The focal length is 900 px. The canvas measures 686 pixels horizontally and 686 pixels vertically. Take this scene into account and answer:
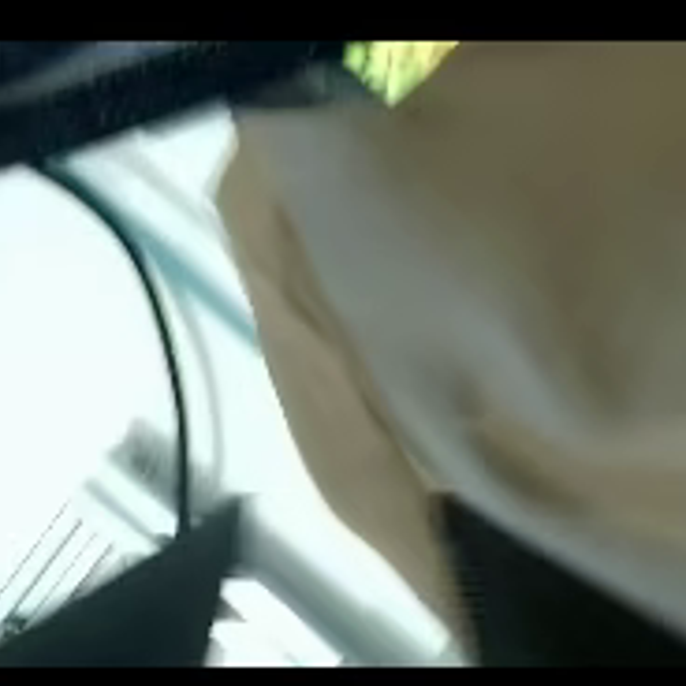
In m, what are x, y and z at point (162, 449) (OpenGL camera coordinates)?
(-0.056, -0.033, -0.277)

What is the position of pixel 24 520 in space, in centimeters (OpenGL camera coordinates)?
(-10.5, -5.8, -29.3)

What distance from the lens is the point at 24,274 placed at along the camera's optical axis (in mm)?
272

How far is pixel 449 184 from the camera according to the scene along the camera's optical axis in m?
0.25

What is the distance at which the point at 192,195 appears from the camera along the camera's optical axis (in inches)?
10.16

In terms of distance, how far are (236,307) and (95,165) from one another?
58 mm

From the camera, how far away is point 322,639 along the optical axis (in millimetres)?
276

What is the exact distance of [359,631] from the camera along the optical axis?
0.27 metres

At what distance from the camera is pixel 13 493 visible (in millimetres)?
292

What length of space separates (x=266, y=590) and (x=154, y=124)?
0.14m

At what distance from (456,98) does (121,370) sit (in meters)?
0.13

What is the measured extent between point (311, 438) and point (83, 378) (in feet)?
0.24

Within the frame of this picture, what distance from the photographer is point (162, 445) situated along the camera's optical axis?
0.909 ft

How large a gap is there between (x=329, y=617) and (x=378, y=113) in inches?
5.93

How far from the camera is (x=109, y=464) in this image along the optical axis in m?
0.28

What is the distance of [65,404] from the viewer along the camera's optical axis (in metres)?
0.28

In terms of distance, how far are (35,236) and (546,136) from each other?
15.0 cm

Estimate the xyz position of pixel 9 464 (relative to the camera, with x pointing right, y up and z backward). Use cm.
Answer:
(-10.8, -3.9, -29.0)
